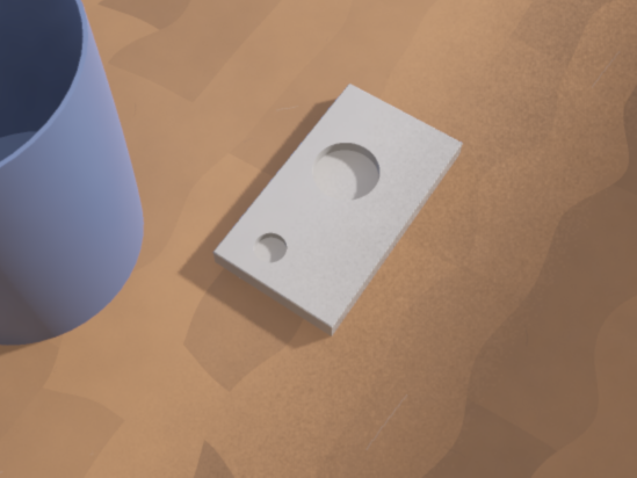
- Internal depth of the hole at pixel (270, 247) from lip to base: 0.2 in
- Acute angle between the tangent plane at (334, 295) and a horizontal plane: 0°
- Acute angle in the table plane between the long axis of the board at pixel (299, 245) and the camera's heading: 32°
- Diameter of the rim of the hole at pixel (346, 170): 1.3 in
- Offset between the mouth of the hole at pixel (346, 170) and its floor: 0.3 in
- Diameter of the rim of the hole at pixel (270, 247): 0.6 in
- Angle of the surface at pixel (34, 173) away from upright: 0°
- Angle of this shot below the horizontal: 63°
